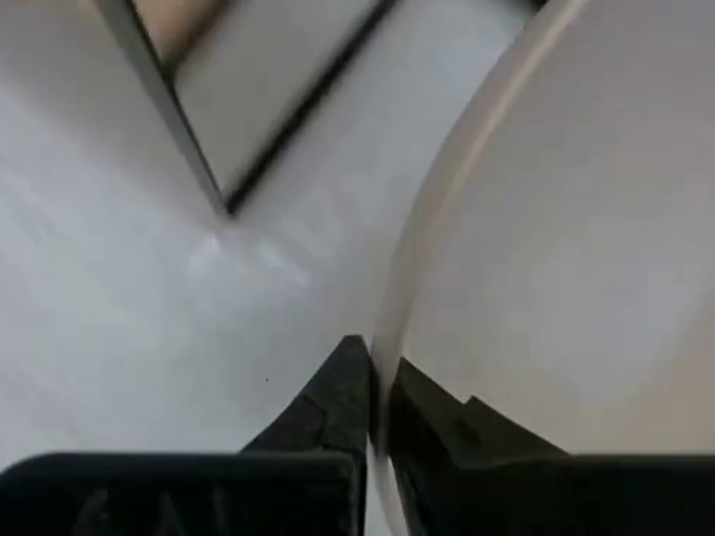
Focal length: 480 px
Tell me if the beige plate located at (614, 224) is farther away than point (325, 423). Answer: Yes.
